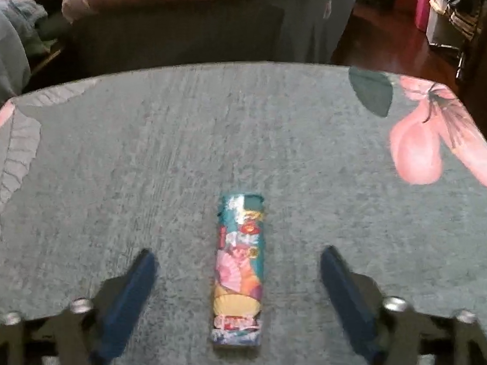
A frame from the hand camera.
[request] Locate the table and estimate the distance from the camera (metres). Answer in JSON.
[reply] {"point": [173, 153], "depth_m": 0.178}
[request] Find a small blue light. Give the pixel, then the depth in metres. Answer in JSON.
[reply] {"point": null, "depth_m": null}
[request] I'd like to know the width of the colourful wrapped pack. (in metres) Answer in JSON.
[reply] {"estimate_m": 0.023}
